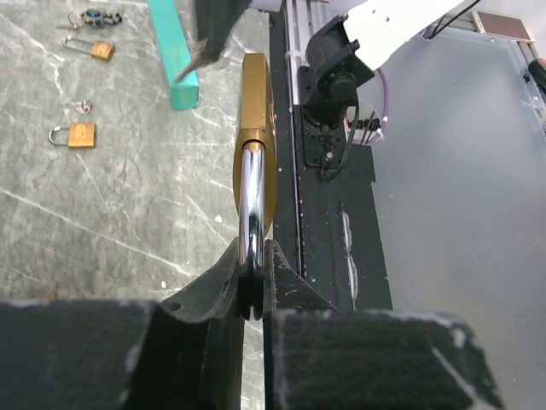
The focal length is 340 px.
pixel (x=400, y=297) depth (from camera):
17 inches
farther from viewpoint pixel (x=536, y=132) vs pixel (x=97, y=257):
pixel (x=536, y=132)
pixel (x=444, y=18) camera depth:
27 inches
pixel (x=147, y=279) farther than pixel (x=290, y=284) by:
12 inches
